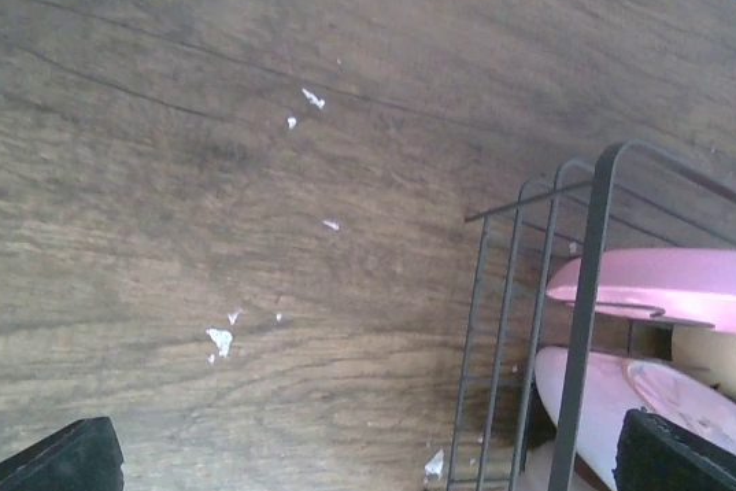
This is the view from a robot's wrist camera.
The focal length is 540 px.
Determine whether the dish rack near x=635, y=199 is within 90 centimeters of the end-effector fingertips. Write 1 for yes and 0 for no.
1
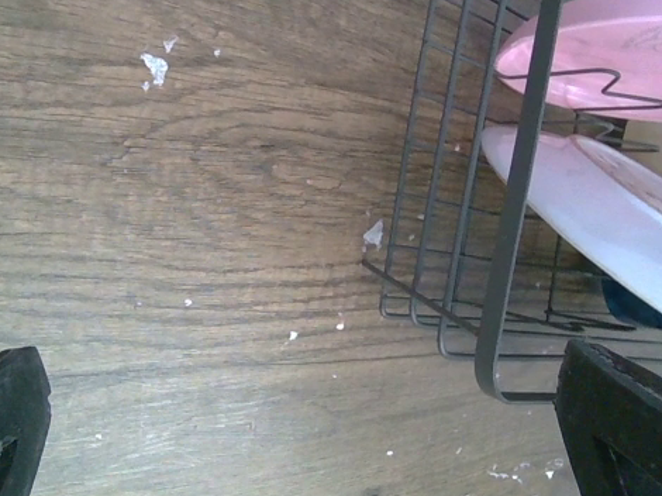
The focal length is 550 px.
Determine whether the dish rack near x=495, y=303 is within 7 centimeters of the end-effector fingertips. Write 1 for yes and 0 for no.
0
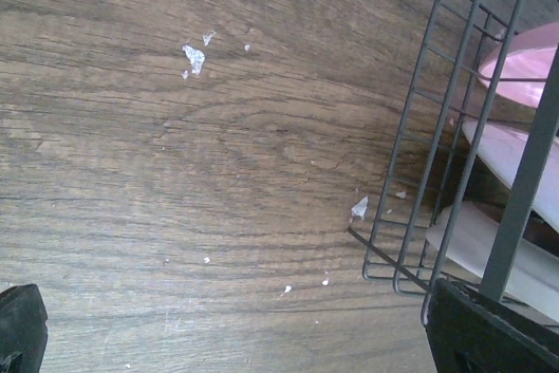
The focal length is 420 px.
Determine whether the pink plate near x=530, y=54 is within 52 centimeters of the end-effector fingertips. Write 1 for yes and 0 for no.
1
